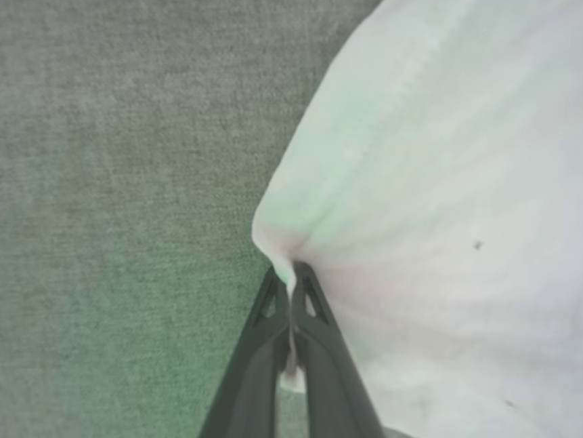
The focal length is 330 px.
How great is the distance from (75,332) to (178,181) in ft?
0.182

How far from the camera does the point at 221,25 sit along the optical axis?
2.98 inches

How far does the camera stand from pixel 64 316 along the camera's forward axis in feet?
0.310

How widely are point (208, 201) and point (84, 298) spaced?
4.6 cm

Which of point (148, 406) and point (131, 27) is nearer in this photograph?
point (131, 27)

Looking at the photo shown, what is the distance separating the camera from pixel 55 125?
8.2 centimetres

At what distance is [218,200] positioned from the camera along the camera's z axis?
85mm

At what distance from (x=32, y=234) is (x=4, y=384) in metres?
0.052

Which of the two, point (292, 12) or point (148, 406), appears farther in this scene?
point (148, 406)

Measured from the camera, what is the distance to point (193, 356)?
0.312 feet

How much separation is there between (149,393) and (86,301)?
3.3 centimetres

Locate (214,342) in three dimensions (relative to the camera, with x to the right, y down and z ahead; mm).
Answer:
(-21, 35, 94)

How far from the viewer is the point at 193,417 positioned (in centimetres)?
10.0

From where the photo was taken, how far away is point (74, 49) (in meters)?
0.077

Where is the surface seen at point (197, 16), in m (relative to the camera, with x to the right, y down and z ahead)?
(-0.022, -0.046, 0.075)

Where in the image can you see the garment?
(473, 240)

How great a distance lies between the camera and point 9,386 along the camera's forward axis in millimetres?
101
